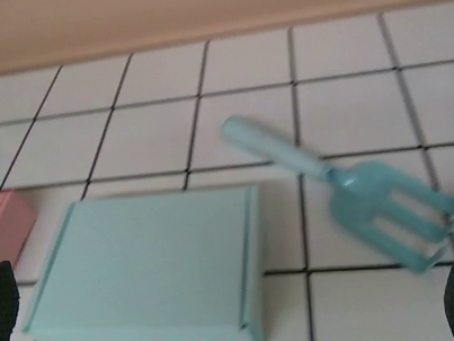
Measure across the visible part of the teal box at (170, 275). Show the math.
Actual size: about 15.4 cm
Edge pixels: (41, 278), (262, 274)
Size in pixels = sqrt((262 - 41)^2 + (278 - 274)^2) = 221 px
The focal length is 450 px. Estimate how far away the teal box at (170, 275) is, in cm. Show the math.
Depth = focal length * actual size / size in pixels = 450 * 15.4 / 221 = 31.4 cm
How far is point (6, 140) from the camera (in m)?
0.499
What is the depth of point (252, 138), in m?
0.382
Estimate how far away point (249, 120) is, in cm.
42.8
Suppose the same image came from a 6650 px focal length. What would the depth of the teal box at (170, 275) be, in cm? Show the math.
Depth = focal length * actual size / size in pixels = 6650 * 15.4 / 221 = 463.4 cm
